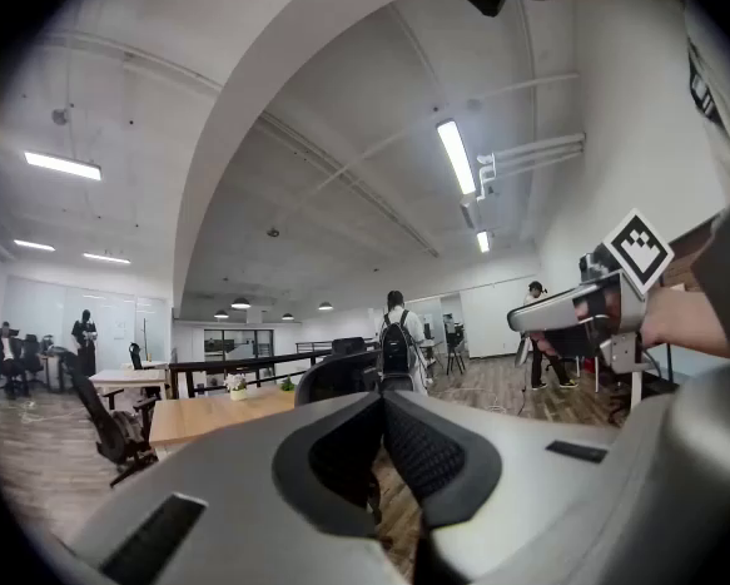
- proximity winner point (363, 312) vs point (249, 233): Point (249, 233).
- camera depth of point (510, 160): 1.55 m.
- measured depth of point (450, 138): 1.39 m.
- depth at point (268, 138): 1.78 m.
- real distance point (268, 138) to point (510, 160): 2.83 m.
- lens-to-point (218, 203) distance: 2.60 m.
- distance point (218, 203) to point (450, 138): 3.48 m.
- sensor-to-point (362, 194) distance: 2.87 m.
